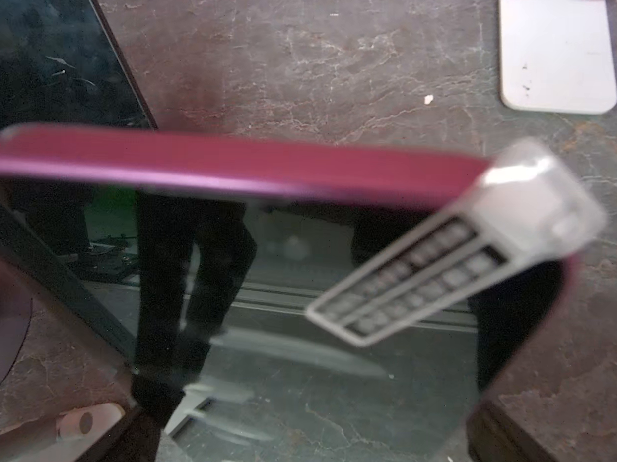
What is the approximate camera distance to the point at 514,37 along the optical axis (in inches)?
8.77

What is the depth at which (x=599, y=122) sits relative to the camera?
20.9 cm

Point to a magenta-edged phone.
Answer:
[231, 164]

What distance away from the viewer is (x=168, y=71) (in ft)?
0.840

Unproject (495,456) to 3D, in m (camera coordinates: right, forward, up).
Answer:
(0.044, 0.080, -0.050)

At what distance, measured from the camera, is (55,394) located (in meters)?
0.199

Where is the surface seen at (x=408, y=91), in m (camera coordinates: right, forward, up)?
(0.069, 0.229, 0.090)

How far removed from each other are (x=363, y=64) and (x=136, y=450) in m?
0.240

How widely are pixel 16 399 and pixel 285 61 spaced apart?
0.877ft

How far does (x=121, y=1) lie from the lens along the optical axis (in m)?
0.282

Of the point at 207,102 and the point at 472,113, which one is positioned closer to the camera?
the point at 472,113

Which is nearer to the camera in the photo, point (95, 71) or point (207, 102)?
point (95, 71)

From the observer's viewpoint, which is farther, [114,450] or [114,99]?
[114,99]

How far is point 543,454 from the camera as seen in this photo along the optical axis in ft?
0.227

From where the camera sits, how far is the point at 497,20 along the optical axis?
237 millimetres

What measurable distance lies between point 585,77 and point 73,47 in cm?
28.4

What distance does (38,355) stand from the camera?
8.15 inches

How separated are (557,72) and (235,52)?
8.74 inches
